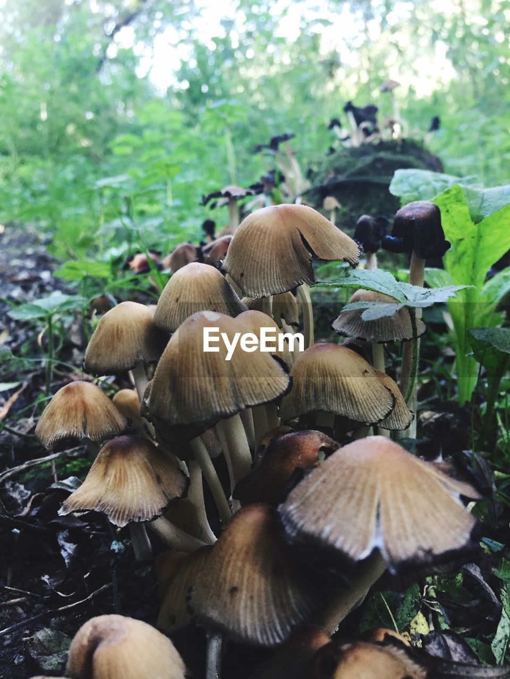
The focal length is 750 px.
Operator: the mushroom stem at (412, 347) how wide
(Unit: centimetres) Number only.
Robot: 0.6
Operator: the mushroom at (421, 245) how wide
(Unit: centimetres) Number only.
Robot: 2.3
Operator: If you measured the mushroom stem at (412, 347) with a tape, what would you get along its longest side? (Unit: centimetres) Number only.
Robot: 7.5
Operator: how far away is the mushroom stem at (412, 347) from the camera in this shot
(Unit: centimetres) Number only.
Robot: 30.1
